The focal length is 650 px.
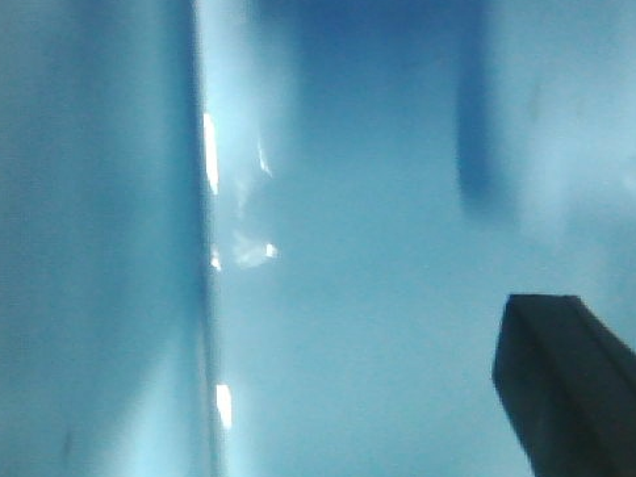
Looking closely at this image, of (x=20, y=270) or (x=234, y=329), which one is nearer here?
(x=20, y=270)

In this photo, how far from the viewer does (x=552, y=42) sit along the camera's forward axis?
17.7 cm

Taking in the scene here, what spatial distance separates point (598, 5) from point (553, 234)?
0.06 meters

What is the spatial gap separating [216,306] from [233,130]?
0.165 ft

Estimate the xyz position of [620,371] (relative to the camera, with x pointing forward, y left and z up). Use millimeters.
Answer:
(97, -43, -19)

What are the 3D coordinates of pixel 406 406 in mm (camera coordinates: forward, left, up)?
(189, -25, -47)

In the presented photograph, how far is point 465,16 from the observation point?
175 millimetres

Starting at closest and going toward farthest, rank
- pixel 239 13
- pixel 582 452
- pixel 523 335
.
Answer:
pixel 582 452 < pixel 523 335 < pixel 239 13

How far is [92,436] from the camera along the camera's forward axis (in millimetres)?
123

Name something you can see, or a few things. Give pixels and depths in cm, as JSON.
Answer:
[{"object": "blue wall", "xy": [199, 301], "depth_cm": 18.4}]

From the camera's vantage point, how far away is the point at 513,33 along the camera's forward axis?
0.579 ft

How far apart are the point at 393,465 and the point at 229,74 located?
0.393ft

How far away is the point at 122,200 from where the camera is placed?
14.1cm

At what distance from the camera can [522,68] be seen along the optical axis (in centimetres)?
17.8

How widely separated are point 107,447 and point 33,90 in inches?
2.80

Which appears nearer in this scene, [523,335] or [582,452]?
[582,452]

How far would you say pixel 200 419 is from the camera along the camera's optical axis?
18.3 centimetres

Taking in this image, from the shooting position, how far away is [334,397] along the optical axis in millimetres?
189
